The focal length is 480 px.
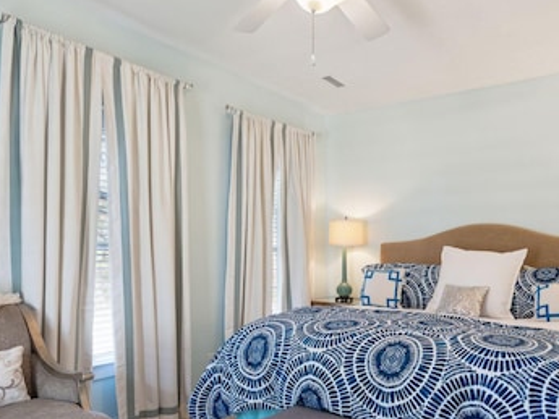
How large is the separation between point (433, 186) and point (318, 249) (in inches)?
54.9

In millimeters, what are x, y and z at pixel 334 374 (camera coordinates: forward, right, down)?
(2284, 274, 811)

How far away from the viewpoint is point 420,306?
3.85m

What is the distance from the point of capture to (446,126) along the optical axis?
14.6 ft

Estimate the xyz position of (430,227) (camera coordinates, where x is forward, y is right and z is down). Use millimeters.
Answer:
(4470, 1443, 174)

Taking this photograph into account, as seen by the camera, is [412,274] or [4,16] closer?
[4,16]

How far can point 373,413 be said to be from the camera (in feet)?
6.91

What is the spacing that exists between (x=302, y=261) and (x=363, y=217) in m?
0.83

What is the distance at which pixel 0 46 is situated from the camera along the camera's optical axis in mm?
2794

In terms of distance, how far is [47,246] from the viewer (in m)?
2.79

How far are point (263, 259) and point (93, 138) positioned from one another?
69.5 inches

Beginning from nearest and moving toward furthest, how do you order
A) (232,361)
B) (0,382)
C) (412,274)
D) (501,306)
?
(0,382) → (232,361) → (501,306) → (412,274)

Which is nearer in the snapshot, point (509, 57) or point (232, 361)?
point (232, 361)

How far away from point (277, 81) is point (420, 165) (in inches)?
61.0

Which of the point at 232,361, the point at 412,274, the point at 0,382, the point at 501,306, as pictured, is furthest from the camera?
the point at 412,274

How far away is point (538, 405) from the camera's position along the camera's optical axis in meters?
1.74

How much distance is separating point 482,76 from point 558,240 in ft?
4.91

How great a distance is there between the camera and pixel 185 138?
3705 mm

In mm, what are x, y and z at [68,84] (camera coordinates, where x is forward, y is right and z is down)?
(2980, -1183, -697)

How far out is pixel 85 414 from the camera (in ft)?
6.98

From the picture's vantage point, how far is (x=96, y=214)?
3.09m

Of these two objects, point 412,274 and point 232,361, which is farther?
point 412,274

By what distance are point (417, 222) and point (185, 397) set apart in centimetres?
260
